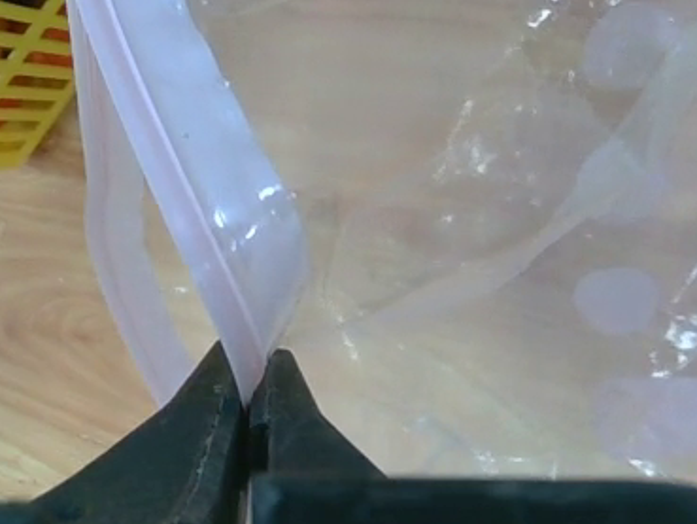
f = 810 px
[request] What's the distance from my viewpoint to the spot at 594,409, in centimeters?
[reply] 33.4
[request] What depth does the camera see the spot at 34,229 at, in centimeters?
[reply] 45.0
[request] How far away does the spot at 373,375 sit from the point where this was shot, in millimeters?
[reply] 371
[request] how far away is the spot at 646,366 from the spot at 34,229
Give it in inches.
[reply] 12.8
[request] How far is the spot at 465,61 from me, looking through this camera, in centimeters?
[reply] 35.1
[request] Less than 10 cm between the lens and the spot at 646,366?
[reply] Nope.
